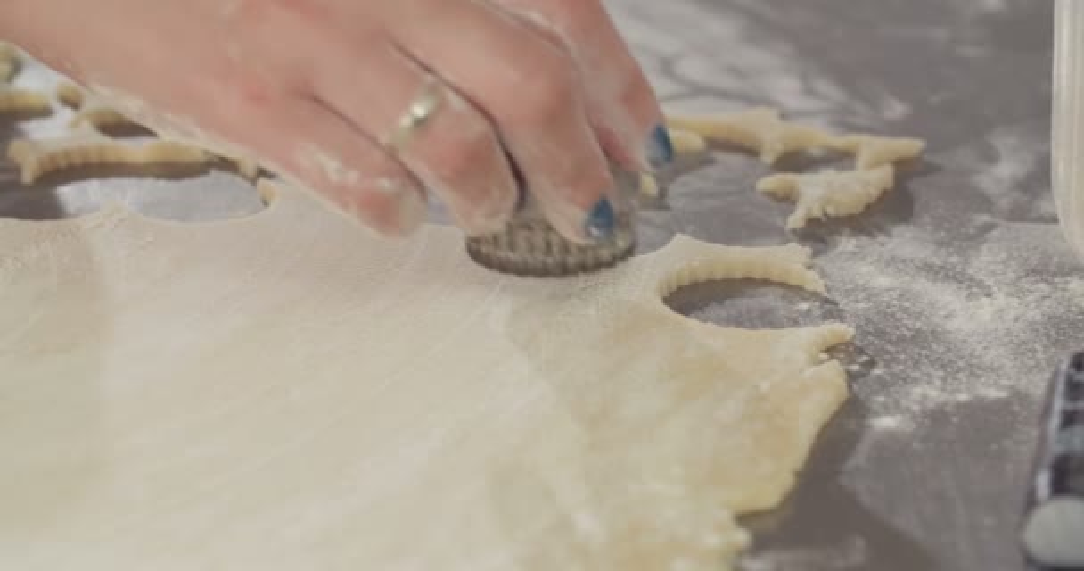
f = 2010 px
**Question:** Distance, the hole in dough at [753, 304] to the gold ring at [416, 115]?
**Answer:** 10.4 cm.

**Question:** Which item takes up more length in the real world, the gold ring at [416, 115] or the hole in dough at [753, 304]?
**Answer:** The hole in dough.

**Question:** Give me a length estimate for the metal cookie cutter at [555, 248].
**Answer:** 4.1 cm.

